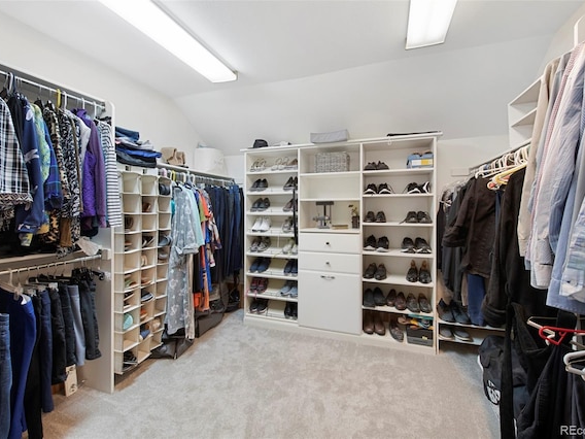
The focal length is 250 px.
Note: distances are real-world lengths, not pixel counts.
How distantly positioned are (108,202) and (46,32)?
142 cm

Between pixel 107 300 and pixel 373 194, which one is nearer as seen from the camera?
pixel 107 300

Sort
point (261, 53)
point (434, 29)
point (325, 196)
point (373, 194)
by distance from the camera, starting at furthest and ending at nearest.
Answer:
point (325, 196)
point (373, 194)
point (261, 53)
point (434, 29)

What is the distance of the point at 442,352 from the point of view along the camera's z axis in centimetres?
223

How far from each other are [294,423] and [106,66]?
3148 millimetres

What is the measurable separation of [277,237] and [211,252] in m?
0.84

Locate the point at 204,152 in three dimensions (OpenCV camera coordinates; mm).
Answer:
(-1081, -834, 3171)

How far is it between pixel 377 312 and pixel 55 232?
276cm

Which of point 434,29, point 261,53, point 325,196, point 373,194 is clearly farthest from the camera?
point 325,196

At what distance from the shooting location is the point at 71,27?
5.97 ft

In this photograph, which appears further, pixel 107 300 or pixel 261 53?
pixel 261 53

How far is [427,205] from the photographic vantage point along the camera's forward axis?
101 inches

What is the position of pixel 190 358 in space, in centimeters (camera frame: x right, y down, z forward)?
(-86, 117, 218)

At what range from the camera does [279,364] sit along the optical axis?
82.1 inches

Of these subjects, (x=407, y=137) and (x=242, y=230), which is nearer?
(x=407, y=137)

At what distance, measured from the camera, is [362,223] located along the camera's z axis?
2462 millimetres

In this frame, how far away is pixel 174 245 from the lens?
2244mm

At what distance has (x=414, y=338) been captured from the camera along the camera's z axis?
2.29 meters

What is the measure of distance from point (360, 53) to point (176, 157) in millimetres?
1977

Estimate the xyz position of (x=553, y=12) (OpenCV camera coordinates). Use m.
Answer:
(1.72, -1.36, 1.64)

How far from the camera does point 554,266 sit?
67cm

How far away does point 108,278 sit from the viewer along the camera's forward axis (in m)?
1.73

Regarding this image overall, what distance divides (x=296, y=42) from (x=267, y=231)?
5.89ft
